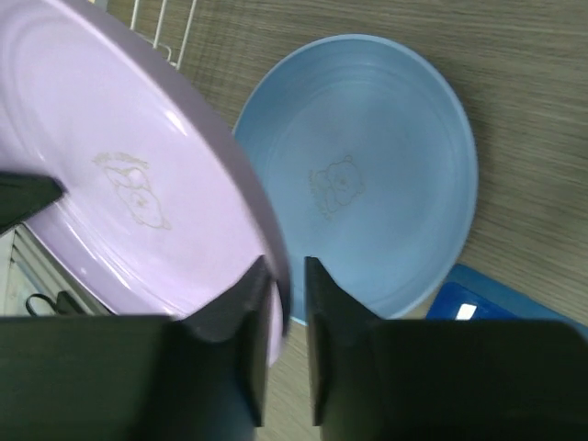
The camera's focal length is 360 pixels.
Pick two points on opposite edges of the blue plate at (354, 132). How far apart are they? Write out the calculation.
Physical size ≈ 17.8 cm
Edge pixels: (323, 40), (410, 309)
Size in the image = sqrt((410 - 323)^2 + (309 - 40)^2) = 283 px
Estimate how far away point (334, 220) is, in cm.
26.6
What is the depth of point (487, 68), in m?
0.218
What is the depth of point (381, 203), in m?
0.243
